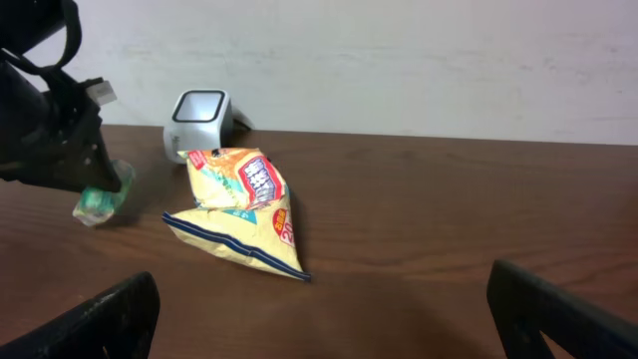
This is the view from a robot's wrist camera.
Distance of the point at column 95, row 121 from the lens in inches? Approximately 12.3 in
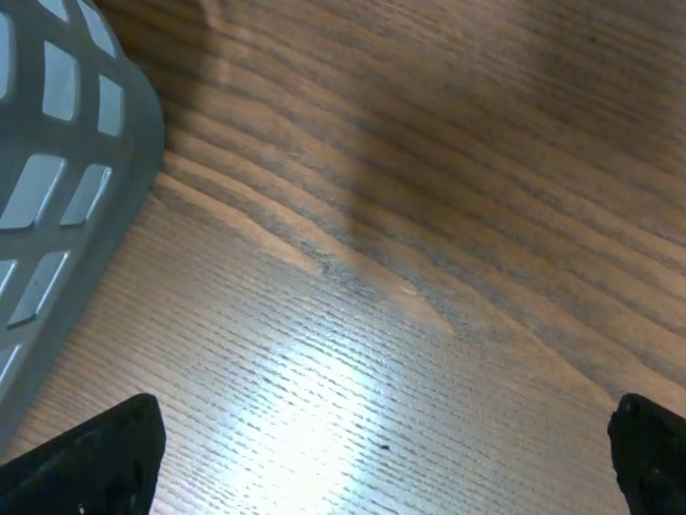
Distance of the point at column 346, row 474 from the lens in inches? Approximately 7.9 in
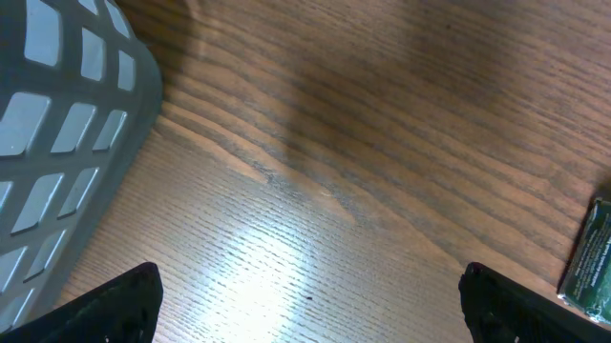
Distance of the point at column 499, row 205 from the lens in inches? Approximately 7.3 in
